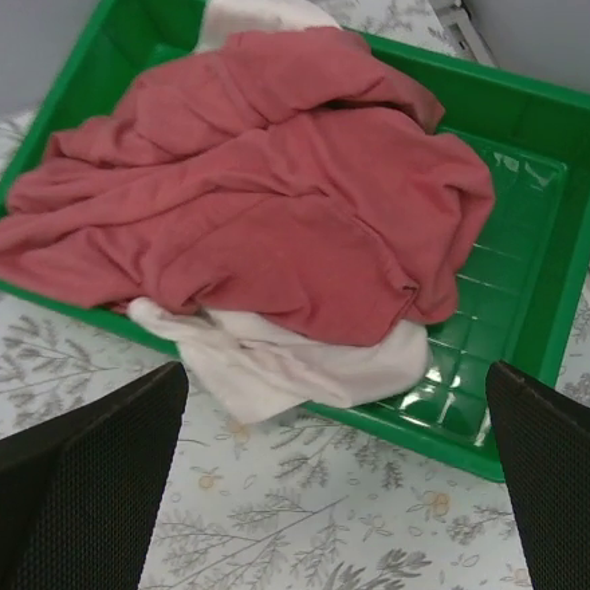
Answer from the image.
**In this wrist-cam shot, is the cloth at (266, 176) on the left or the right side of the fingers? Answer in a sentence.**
The lateral correction needed for the cloth at (266, 176) is to the left.

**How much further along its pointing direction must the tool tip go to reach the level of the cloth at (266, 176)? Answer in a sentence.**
The along-axis distance from the fingertips to the cloth at (266, 176) works out to 7.6 in.

